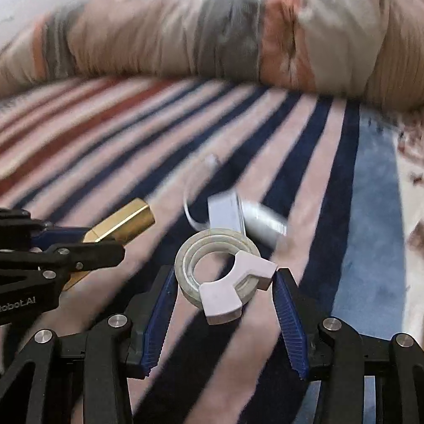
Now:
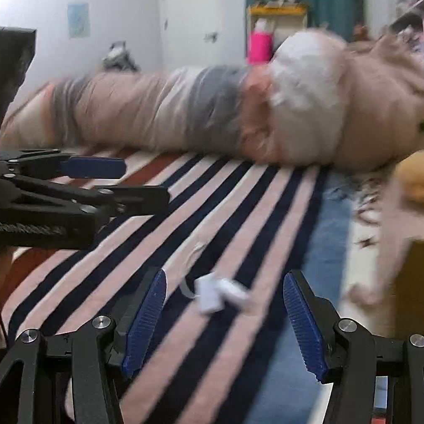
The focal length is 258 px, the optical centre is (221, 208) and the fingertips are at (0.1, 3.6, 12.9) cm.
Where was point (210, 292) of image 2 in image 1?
[230, 217]
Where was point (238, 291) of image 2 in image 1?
[268, 219]
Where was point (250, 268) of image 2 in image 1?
[281, 192]
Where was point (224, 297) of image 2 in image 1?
[252, 228]
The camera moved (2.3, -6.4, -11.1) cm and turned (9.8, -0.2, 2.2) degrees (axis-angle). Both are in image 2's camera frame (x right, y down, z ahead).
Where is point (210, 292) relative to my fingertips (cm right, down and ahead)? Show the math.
Same point in image 1: (230, 217)
Lens distortion: too large to triangulate
Estimated depth ≈ 32.2 cm
Right of the camera ≈ -1.4 cm
Down from the camera ≈ 10.9 cm
Offset = (right, down, depth) - fingertips = (-1.4, 10.9, 32.2) - (0.1, 3.6, 12.9) = (-1.5, 7.3, 19.3) cm
Is that point where the fingertips would close? no
